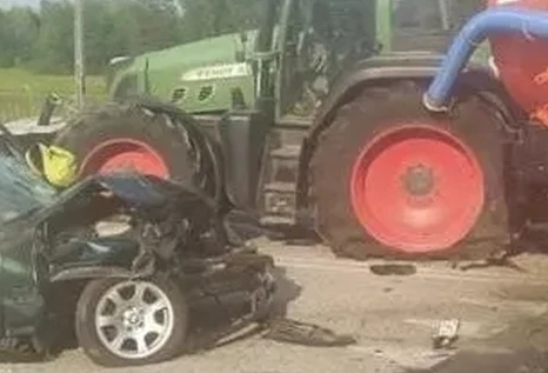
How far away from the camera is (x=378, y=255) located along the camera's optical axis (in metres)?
11.7

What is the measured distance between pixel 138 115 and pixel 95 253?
439cm

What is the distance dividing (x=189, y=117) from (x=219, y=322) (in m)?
4.20

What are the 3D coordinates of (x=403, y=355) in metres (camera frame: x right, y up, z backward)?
(0.73, -0.95, -8.39)

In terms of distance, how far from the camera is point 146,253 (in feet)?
26.7

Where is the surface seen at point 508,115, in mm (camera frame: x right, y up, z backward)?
(1733, 520, -10970)

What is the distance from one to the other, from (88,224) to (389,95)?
11.3 feet

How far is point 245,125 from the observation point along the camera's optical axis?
1210cm

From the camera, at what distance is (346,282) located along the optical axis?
10.8 metres

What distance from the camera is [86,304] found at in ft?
26.4

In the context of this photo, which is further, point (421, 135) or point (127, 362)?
point (421, 135)

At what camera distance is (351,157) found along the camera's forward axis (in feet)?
37.5

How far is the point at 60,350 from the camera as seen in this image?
8432mm

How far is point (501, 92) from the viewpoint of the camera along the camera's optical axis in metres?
10.7

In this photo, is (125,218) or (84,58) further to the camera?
(84,58)

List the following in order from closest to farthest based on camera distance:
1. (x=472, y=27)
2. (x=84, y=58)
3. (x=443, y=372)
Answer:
(x=443, y=372), (x=472, y=27), (x=84, y=58)

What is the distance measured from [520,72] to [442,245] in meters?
2.39

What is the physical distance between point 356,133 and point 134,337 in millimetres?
3760

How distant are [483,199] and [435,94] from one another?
95cm

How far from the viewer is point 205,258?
28.0ft

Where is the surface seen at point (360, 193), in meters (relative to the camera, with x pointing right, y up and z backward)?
(0.67, -0.05, -11.60)

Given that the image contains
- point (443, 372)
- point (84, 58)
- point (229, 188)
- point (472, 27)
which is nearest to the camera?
point (443, 372)

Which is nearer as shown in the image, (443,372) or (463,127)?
(443,372)
